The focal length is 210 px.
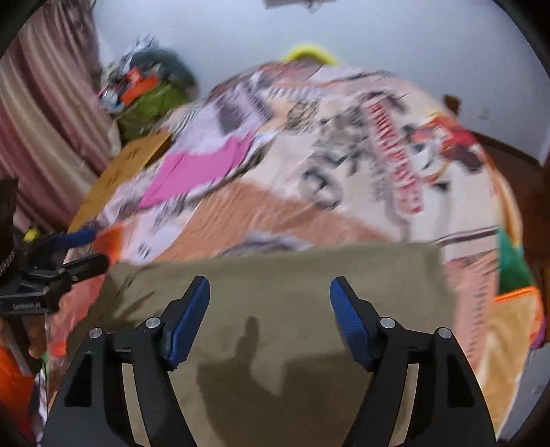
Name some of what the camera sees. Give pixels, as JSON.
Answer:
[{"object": "curtain", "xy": [41, 120]}]

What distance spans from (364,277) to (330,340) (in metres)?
0.072

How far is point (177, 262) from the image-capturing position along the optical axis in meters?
0.215

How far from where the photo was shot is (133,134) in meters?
1.304

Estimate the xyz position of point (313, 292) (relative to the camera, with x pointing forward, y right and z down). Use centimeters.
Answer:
(17.2, 3.8, 5.4)

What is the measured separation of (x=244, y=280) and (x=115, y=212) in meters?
0.382

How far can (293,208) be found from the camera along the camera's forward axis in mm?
252

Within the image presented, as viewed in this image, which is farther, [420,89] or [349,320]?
[420,89]

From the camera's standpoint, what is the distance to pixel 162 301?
0.179 metres

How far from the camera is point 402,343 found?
5.7cm

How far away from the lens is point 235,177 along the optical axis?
0.303 m

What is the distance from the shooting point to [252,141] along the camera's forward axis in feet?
1.251

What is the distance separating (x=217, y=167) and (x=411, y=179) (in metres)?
0.315

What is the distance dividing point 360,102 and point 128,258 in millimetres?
547

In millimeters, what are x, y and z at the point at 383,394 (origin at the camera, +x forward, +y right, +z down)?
(39, 32, 46)

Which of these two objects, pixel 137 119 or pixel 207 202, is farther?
pixel 137 119

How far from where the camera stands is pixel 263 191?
0.904 feet

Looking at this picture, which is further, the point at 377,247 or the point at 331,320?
the point at 377,247
